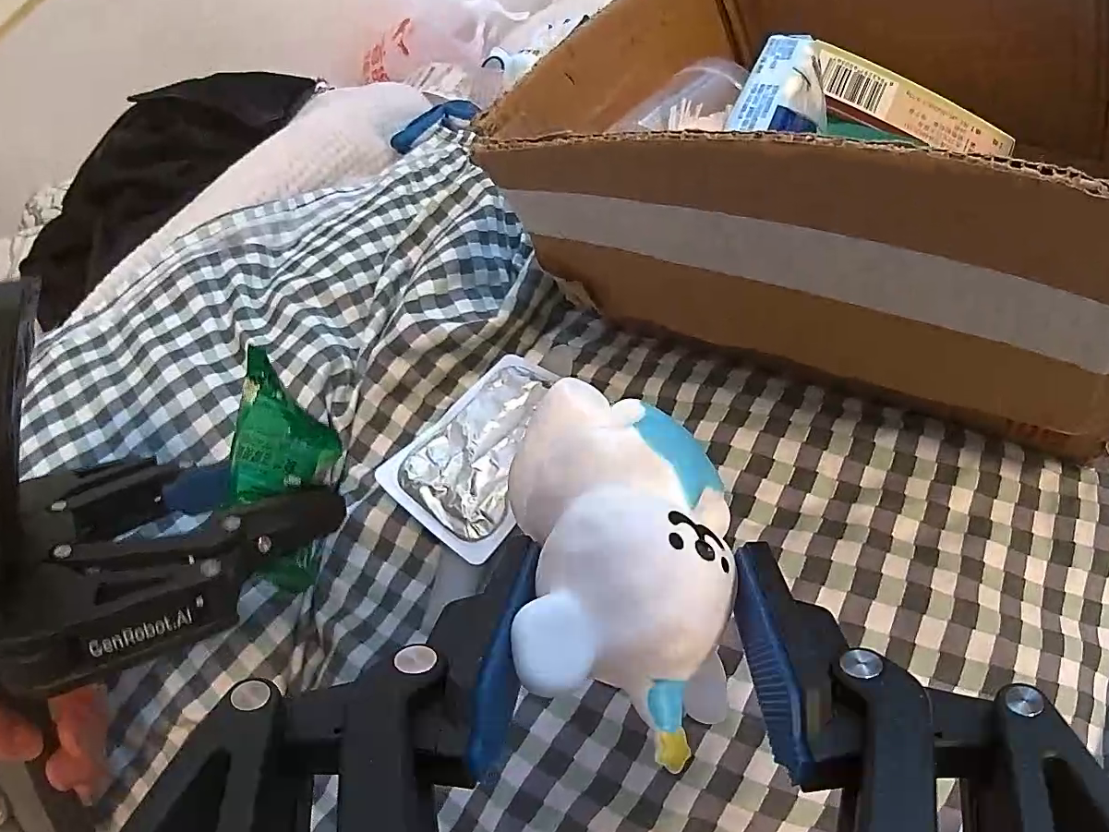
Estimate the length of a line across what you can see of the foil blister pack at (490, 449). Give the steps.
Real size ~ 8.6 cm
Edges: (421, 525), (558, 376)
Size in pixels = sqrt((558 - 421)**2 + (525 - 376)**2) = 202 px
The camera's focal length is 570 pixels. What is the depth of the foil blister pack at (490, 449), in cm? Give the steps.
Depth = focal length * real size / size in pixels = 570 * 8.6 / 202 = 24.3 cm
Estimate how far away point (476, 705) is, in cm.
6.8
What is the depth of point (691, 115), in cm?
25.8
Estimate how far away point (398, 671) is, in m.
0.070
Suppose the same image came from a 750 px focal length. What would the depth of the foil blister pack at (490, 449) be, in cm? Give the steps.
Depth = focal length * real size / size in pixels = 750 * 8.6 / 202 = 31.9 cm
